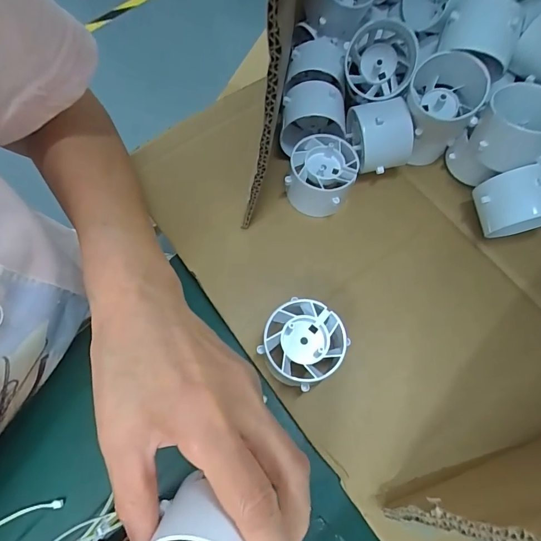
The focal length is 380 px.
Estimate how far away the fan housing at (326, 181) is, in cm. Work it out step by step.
Endpoints: (321, 133), (321, 217)
Real size ≈ 6.2 cm
Size in pixels = 217 - 133 = 84 px
Distance from the camera = focal length × real size / size in pixels = 380 × 6.2 / 84 = 28.0 cm
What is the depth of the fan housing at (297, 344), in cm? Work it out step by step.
Endpoints: (335, 312), (272, 375)
Real size ≈ 5.6 cm
Size in pixels = √((335 - 272)² + (375 - 312)²) = 89 px
Distance from the camera = focal length × real size / size in pixels = 380 × 5.6 / 89 = 23.9 cm
